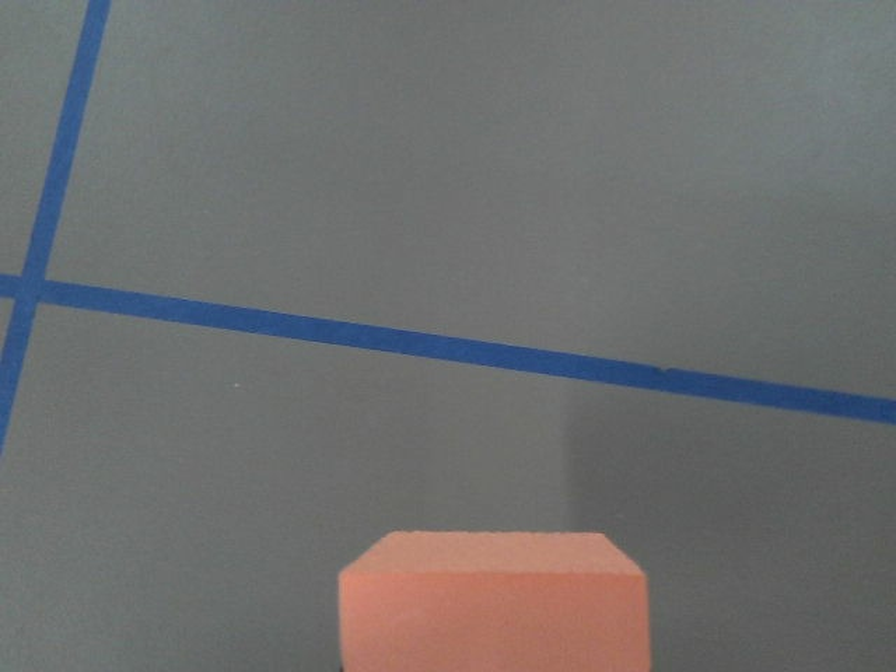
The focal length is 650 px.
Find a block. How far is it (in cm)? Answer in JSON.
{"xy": [430, 601], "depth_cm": 12.7}
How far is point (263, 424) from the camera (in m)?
0.28
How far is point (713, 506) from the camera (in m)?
0.27
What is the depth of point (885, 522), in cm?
26.9
